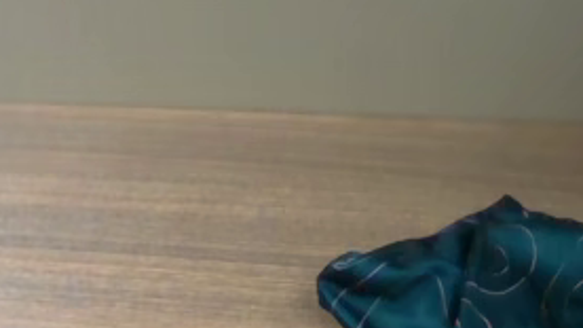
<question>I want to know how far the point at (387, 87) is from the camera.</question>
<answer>roughly 0.615 m</answer>
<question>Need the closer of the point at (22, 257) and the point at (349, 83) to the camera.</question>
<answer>the point at (22, 257)</answer>
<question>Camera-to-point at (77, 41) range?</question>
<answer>roughly 0.621 m</answer>
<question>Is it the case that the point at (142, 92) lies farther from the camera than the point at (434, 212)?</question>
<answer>yes</answer>
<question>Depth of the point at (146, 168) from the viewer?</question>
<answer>roughly 0.541 m</answer>
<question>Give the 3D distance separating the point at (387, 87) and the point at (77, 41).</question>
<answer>roughly 0.283 m</answer>
